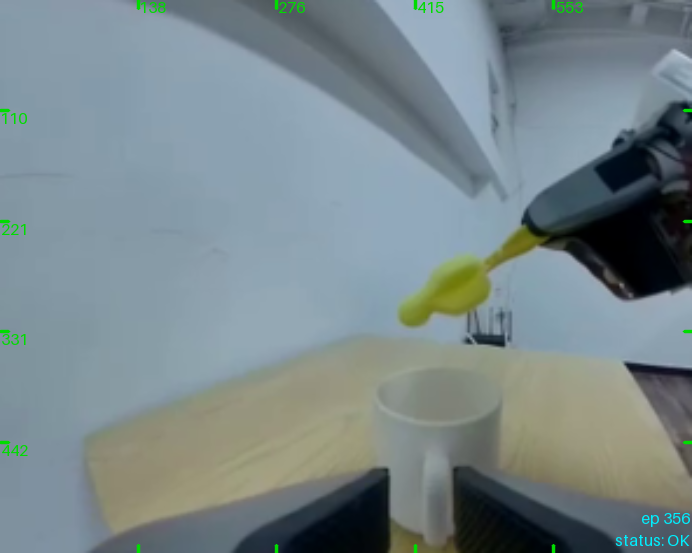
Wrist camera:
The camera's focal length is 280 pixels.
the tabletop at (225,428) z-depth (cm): 30
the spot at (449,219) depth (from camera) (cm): 135
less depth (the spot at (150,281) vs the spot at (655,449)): spot at (655,449)
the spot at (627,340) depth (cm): 148
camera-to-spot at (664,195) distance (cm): 10
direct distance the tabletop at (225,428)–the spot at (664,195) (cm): 44
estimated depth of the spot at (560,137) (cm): 181
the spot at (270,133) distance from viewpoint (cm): 54
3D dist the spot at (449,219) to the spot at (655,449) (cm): 132
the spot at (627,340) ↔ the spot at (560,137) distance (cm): 177
